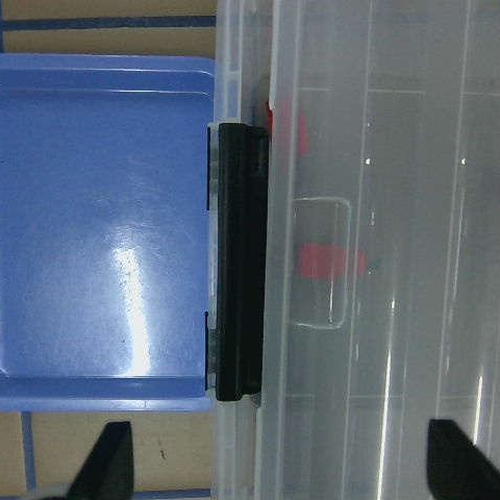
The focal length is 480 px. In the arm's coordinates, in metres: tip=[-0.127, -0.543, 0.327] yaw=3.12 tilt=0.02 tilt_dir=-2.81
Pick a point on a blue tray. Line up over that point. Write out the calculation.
Blue tray: at (77, 151)
Spot straight below the gripper: (258, 315)
Error right in the picture ≈ -0.167 m
Error up in the picture ≈ 0.125 m
Picture right, in the arm's axes = (cos(yaw), sin(yaw)) = (cos(3.12), sin(3.12)) = (-1.000, 0.022)
Picture up, in the arm's axes = (-sin(yaw), cos(yaw)) = (-0.022, -1.000)
Move = error right × picture right + error up × picture up = -0.167 × (-1.000, 0.022) + 0.125 × (-0.022, -1.000) = (0.164, -0.129) m
Goal = tip + move = (-0.127, -0.543) + (0.164, -0.129) = (0.037, -0.672) m
Distance to move = √(0.164² + (-0.129)²) = 0.209 m
Lined up already (within 0.02 m)? 0.209 ≥ 0.02, so no
